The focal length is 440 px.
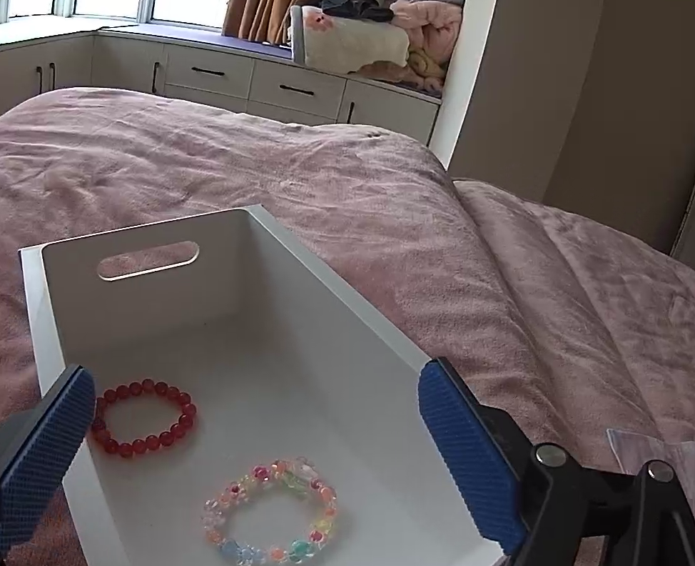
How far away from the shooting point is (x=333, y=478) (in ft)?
0.869

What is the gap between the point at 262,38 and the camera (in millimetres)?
1811

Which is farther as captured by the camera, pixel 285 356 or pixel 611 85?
pixel 611 85

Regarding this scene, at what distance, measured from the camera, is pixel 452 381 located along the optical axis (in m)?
0.100

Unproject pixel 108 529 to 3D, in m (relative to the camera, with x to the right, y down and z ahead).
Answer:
(-0.077, 0.089, 0.118)

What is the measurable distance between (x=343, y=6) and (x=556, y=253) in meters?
1.246

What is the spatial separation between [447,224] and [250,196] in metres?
0.246

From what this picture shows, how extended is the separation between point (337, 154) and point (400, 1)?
124.8cm

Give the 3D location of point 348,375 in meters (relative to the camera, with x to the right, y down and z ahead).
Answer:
(0.002, 0.057, 0.268)

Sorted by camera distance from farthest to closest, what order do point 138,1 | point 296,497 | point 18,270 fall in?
point 138,1, point 18,270, point 296,497

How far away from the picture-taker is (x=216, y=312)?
1.171ft

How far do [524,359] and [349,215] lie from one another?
0.261m

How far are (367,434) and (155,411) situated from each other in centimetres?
14.2

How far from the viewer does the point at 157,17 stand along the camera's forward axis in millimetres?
1875

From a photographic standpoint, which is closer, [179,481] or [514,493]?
[514,493]

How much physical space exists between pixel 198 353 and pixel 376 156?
1.438ft

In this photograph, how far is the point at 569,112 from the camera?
1.266m

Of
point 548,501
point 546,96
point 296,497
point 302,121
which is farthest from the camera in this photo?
point 302,121

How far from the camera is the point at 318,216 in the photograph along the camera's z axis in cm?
51.0

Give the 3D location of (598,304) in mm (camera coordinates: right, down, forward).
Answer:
(399, 41, 611)

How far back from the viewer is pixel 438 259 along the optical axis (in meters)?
0.435

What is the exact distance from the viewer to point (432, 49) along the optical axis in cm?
153.4

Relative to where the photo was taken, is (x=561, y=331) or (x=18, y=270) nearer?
(x=18, y=270)
